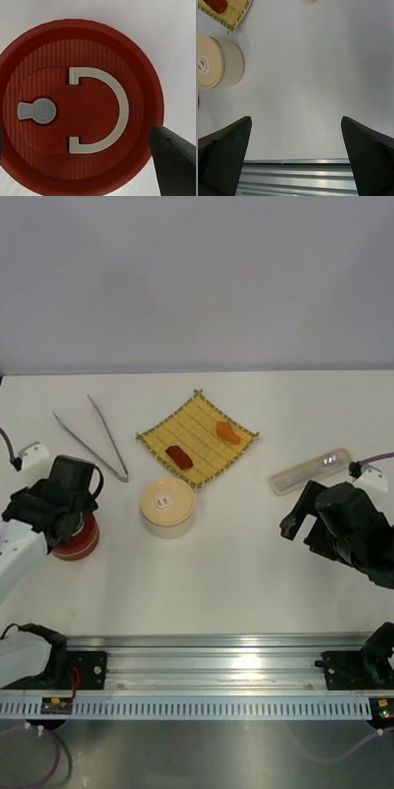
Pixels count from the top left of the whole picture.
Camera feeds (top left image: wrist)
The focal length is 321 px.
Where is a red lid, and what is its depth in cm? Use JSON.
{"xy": [73, 108], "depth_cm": 21.1}
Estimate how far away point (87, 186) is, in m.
0.210
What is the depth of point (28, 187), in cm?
20.6
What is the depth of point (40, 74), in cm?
21.0
